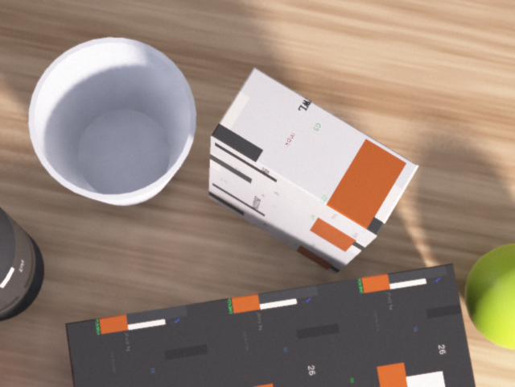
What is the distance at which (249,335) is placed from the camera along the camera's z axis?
656mm

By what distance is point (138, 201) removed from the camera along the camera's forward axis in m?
0.71

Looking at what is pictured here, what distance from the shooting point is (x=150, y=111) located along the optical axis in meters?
0.73

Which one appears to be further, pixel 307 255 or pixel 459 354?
pixel 307 255

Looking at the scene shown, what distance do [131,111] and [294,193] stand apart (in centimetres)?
19.3

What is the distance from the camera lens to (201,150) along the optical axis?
73.7 cm

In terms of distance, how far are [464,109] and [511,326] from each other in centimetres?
14.6

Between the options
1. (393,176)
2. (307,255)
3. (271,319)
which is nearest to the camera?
(393,176)

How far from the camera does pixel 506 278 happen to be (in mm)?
678

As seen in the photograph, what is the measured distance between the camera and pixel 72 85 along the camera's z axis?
67.3 cm

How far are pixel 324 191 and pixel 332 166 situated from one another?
0.01 meters

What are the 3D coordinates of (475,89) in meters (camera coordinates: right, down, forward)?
(0.136, -0.065, 0.752)

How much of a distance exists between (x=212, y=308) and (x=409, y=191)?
0.516 feet

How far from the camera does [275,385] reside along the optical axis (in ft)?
2.14

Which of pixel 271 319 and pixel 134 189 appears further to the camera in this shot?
pixel 134 189

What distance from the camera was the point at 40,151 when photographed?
63.2 cm

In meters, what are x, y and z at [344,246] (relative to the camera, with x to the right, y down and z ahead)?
(0.045, 0.027, 0.625)
